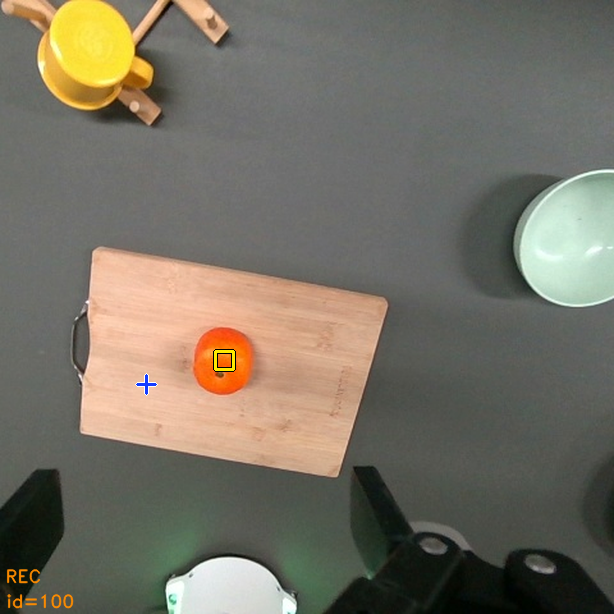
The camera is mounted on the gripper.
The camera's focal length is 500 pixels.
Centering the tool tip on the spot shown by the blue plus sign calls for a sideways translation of 10 centimetres left.
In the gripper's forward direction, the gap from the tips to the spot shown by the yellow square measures 35 centimetres.
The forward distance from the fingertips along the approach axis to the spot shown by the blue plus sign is 42 centimetres.
